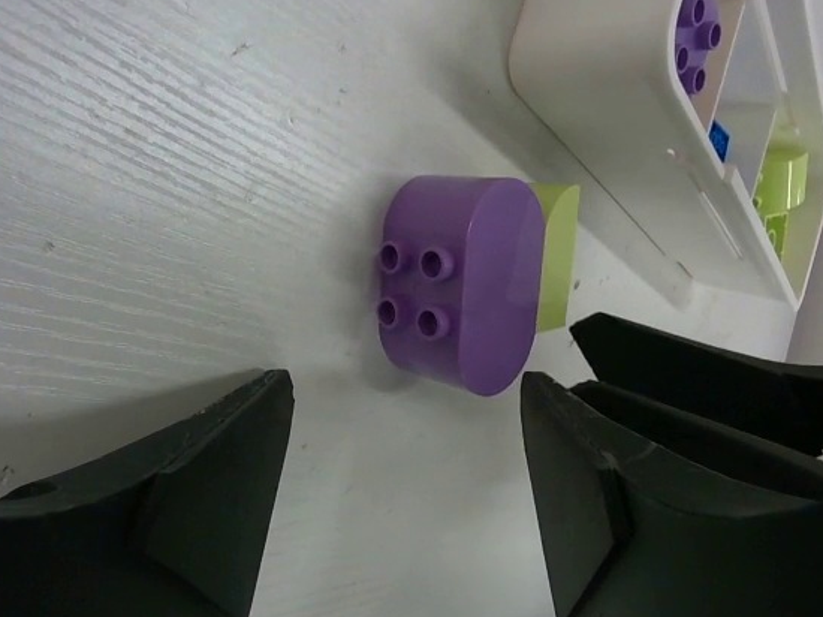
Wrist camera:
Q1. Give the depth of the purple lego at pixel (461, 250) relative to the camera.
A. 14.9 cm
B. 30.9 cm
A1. A

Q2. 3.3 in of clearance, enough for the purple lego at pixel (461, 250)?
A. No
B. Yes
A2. B

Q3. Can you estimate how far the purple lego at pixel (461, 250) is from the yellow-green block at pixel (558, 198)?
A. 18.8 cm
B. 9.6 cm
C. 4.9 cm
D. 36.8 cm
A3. C

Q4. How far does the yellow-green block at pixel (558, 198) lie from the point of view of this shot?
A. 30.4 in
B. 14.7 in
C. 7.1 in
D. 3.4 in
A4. C

